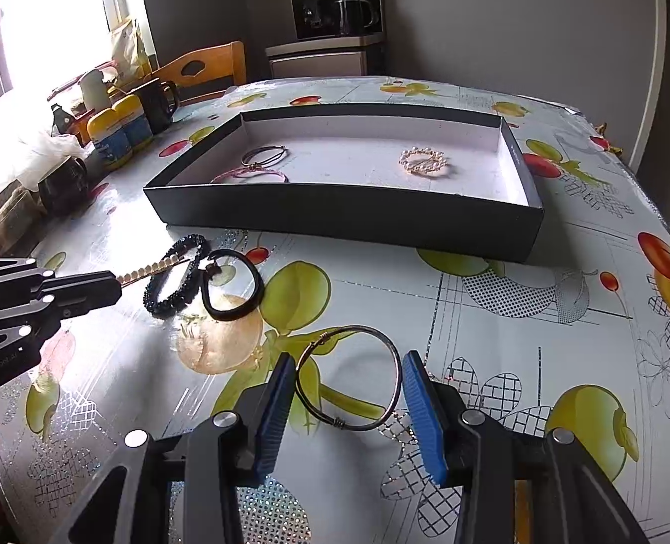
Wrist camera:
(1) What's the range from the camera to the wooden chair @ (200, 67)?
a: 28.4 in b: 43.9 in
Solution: a
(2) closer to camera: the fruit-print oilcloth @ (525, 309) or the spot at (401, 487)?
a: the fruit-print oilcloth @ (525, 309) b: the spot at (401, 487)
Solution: b
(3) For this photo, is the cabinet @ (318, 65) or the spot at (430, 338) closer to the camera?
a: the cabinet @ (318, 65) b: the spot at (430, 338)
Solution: b
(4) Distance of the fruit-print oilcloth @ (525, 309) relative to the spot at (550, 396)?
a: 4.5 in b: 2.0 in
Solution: b
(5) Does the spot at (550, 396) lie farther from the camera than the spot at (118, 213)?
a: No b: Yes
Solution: a
